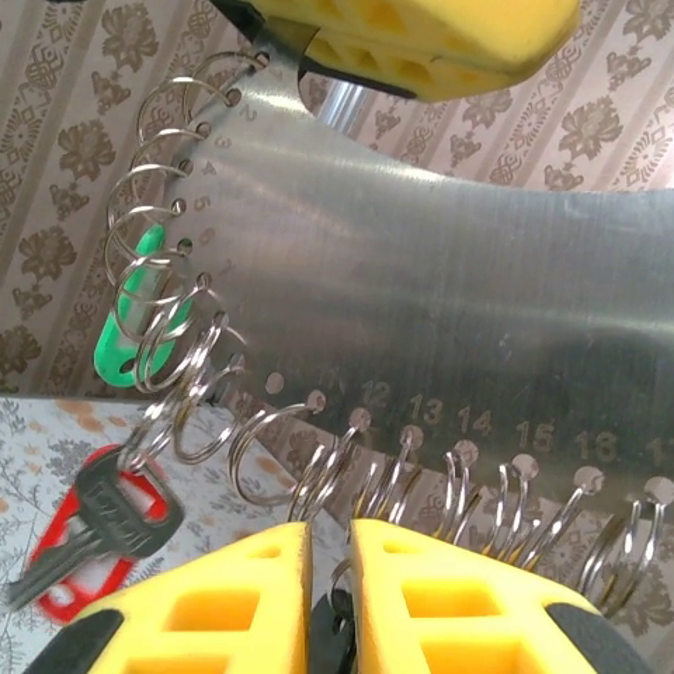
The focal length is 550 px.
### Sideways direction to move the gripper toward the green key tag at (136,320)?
left

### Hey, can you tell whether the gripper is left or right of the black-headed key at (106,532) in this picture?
right

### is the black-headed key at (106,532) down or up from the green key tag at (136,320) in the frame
down

